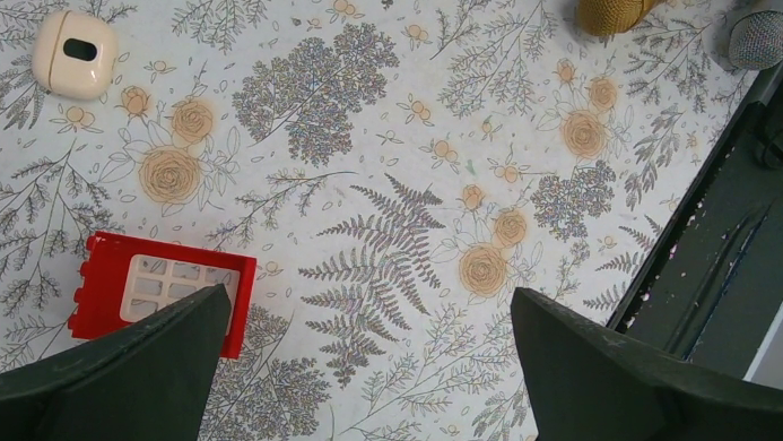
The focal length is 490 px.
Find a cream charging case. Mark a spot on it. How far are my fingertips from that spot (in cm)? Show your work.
Where the fingertips would meet: pixel (366, 299), depth ≈ 14.9 cm
Cream charging case: pixel (74, 49), depth ≈ 30.0 cm
Ahead = object depth - fingertip depth = 30.0 - 14.9 = 15.1 cm
Right of the fingertips ≈ -18.5 cm
Down from the fingertips ≈ -13.6 cm
Distance = √(ahead² + right² + down²) = √(15.1² + (-18.5)² + (-13.6)²) = 27.5 cm
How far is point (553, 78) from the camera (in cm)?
40.2
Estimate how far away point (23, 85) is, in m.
0.31
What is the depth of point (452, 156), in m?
0.38
